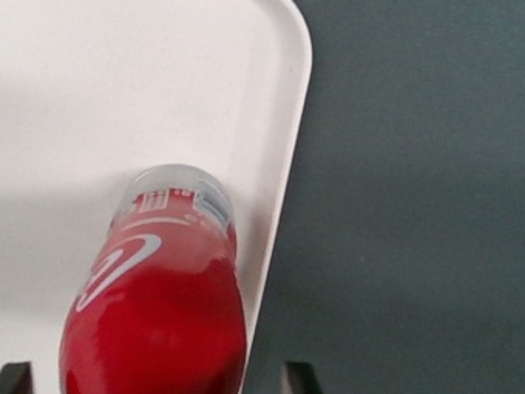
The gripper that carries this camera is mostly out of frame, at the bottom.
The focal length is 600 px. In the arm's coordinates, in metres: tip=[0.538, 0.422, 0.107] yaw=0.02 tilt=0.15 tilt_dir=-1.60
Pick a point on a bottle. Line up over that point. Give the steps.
Bottle: pixel (155, 329)
Where the gripper would land: (169, 227)
Gap right in the picture ≈ 0.003 m
Gap up in the picture ≈ 0.025 m (measured parallel to the ground, though from here the point appears below the landing spot)
Picture right, in the arm's axes = (cos(yaw), sin(yaw)) = (cos(0.02), sin(0.02)) = (1.000, 0.020)
Picture up, in the arm's axes = (-sin(yaw), cos(yaw)) = (-0.020, 1.000)
Move = gap right × picture right + gap up × picture up = 0.003 × (1.000, 0.020) + 0.025 × (-0.020, 1.000) = (0.003, 0.025) m
Target = tip + move = (0.538, 0.422) + (0.003, 0.025) = (0.541, 0.447) m
Distance to move = √(0.003² + 0.025²) = 0.025 m
Already lined up (within 0.02 m)? 0.025 ≥ 0.02, so no
